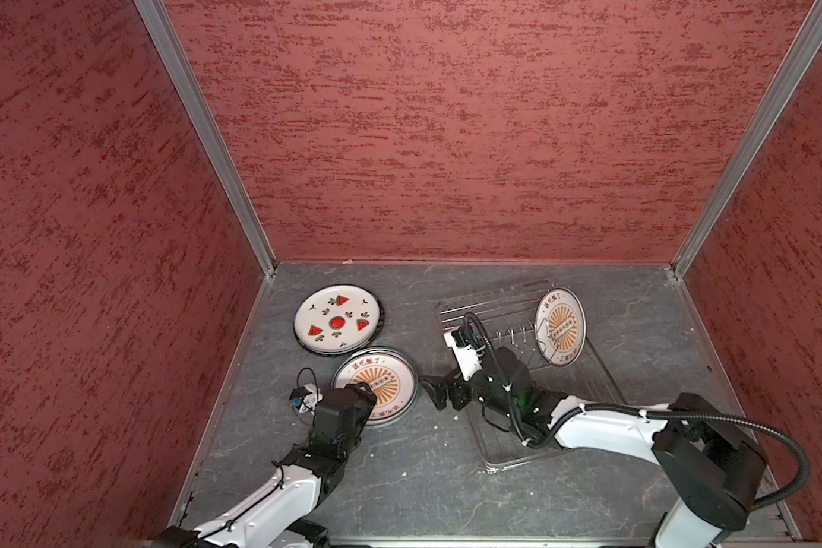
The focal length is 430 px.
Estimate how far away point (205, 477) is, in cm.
86.4
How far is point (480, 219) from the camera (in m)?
1.160
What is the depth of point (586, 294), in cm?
118.6
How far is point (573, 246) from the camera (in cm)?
123.6
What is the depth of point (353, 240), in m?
1.223
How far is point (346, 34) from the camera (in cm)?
81.3
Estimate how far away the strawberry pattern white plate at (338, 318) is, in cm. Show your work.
Actual size ≈ 22.1 cm
Opposite edges: (294, 318), (383, 318)
Size in pixels = 383 - 294 = 89 px
Distance from the camera = focal length * actual size / size in pixels = 430 * 22.1 / 89 = 106.8 cm
